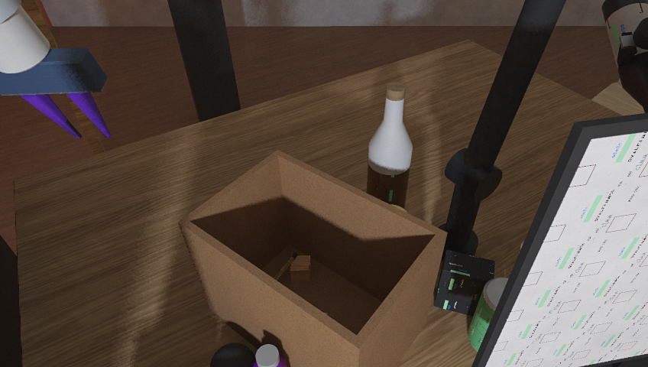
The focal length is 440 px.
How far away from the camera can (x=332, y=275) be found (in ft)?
2.570

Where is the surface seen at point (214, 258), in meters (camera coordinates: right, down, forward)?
(-0.146, 0.100, 0.581)

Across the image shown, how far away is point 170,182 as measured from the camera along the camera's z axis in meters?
0.993

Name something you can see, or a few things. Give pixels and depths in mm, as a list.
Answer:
- bottle [390,151]: 732 mm
- box [462,281]: 670 mm
- block [301,268]: 755 mm

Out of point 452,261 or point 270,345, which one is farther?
point 452,261

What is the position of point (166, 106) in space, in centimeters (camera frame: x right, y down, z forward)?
(-95.7, -46.6, 264.5)

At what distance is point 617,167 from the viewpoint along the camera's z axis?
28.4cm

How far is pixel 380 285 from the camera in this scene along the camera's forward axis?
71.5cm

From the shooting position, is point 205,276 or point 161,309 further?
point 161,309

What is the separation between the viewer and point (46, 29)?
153.3 centimetres

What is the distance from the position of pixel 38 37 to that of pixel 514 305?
55.2 cm

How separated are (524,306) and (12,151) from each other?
8.913 ft

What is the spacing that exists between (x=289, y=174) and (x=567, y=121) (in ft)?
2.684

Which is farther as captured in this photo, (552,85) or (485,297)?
(552,85)

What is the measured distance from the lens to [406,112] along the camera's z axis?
3.868ft

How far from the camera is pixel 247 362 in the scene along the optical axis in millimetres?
613

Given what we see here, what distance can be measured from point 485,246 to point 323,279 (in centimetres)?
31.6

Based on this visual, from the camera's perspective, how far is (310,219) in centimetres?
74.1
